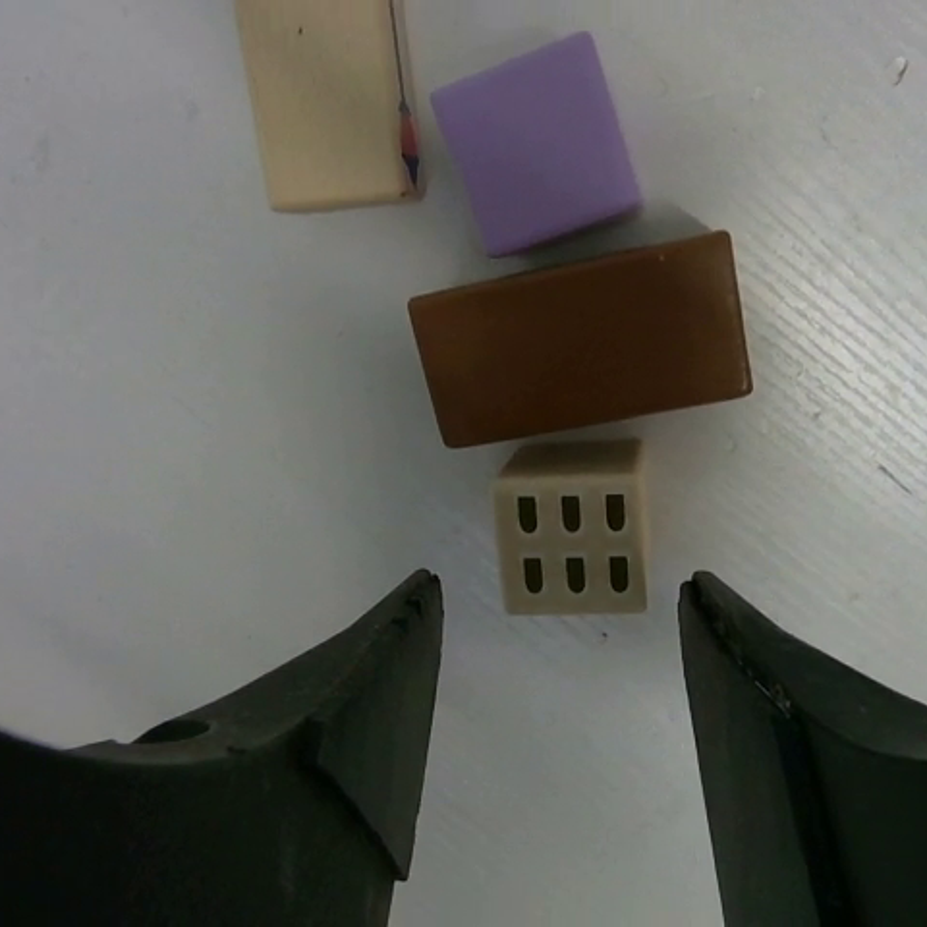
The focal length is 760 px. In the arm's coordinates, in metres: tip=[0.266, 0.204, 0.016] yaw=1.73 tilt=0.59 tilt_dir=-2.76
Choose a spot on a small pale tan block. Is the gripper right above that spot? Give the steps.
Small pale tan block: at (570, 501)
Going straight down, the gripper lands at: (562, 578)
Error right in the image ≈ 0.003 m
Error up in the image ≈ 0.017 m
Image right, in the arm's axes = (cos(yaw), sin(yaw)) = (cos(1.73), sin(1.73)) = (-0.159, 0.987)
Image up, in the arm's axes = (-sin(yaw), cos(yaw)) = (-0.987, -0.159)
Move = error right * image right + error up * image up = 0.003 * (-0.159, 0.987) + 0.017 * (-0.987, -0.159) = (-0.017, 0.000) m
New position = tip + move = (0.266, 0.204) + (-0.017, 0.000) = (0.249, 0.204) m
Length of the move = sqrt((-0.017)^2 + 0.000^2) = 0.017 m
Lined up (within 0.02 m)? 0.017 < 0.02, so yes
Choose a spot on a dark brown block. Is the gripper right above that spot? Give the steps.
Dark brown block: at (630, 333)
Going straight down, the gripper lands at: (562, 578)
Error right in the image ≈ 0.013 m
Error up in the image ≈ 0.049 m
Image right, in the arm's axes = (cos(yaw), sin(yaw)) = (cos(1.73), sin(1.73)) = (-0.159, 0.987)
Image up, in the arm's axes = (-sin(yaw), cos(yaw)) = (-0.987, -0.159)
Move = error right * image right + error up * image up = 0.013 * (-0.159, 0.987) + 0.049 * (-0.987, -0.159) = (-0.050, 0.005) m
New position = tip + move = (0.266, 0.204) + (-0.050, 0.005) = (0.216, 0.209) m
Length of the move = sqrt((-0.050)^2 + 0.005^2) = 0.050 m
Lined up (within 0.02 m)? 0.050 >= 0.02, so no
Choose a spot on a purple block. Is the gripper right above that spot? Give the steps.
Purple block: at (532, 126)
Going straight down, the gripper lands at: (562, 578)
Error right in the image ≈ -0.004 m
Error up in the image ≈ 0.084 m
Image right, in the arm's axes = (cos(yaw), sin(yaw)) = (cos(1.73), sin(1.73)) = (-0.159, 0.987)
Image up, in the arm's axes = (-sin(yaw), cos(yaw)) = (-0.987, -0.159)
Move = error right * image right + error up * image up = -0.004 * (-0.159, 0.987) + 0.084 * (-0.987, -0.159) = (-0.082, -0.017) m
New position = tip + move = (0.266, 0.204) + (-0.082, -0.017) = (0.184, 0.187) m
Length of the move = sqrt((-0.082)^2 + (-0.017)^2) = 0.084 m
Lined up (within 0.02 m)? 0.084 >= 0.02, so no
